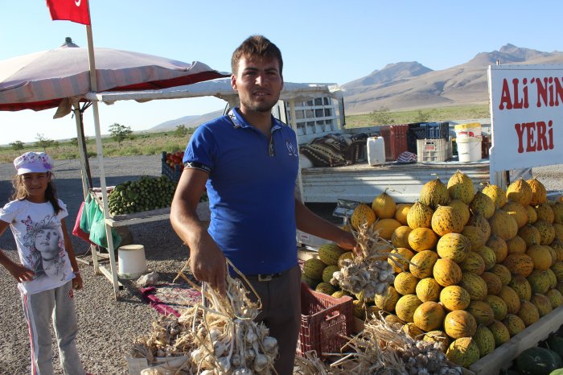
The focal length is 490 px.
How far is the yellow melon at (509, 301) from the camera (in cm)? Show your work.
Endpoints: (503, 286), (517, 312)
Real size ≈ 23.0 cm
Apparent size = sqrt((517 - 503)^2 + (312 - 286)^2) = 30 px
Depth = focal length * real size / apparent size = 490 * 23.0 / 30 = 375.7 cm
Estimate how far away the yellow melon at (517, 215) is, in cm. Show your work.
Endpoints: (507, 202), (526, 223)
Real size ≈ 24.6 cm
Apparent size = sqrt((526 - 507)^2 + (223 - 202)^2) = 28 px
Depth = focal length * real size / apparent size = 490 * 24.6 / 28 = 430.5 cm
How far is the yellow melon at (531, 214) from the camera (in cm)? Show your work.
Endpoints: (528, 205), (532, 223)
Real size ≈ 17.1 cm
Apparent size = sqrt((532 - 528)^2 + (223 - 205)^2) = 18 px
Depth = focal length * real size / apparent size = 490 * 17.1 / 18 = 465.5 cm
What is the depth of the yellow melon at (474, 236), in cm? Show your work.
Endpoints: (467, 225), (481, 246)
Real size ≈ 19.5 cm
Apparent size = sqrt((481 - 467)^2 + (246 - 225)^2) = 25 px
Depth = focal length * real size / apparent size = 490 * 19.5 / 25 = 382.2 cm
